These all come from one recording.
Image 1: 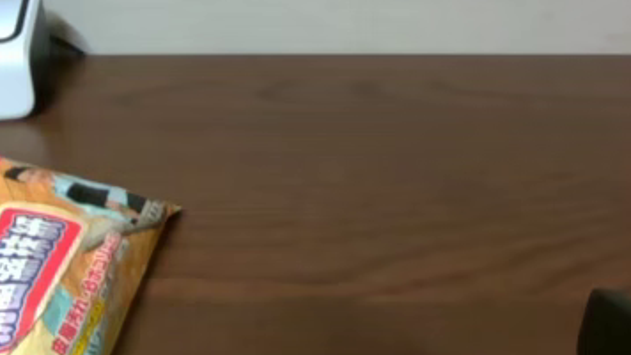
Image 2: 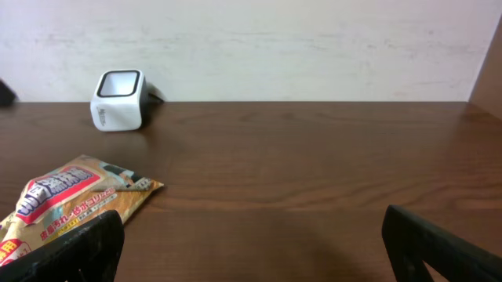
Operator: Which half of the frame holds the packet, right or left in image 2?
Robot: Left.
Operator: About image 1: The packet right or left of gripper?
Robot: Left.
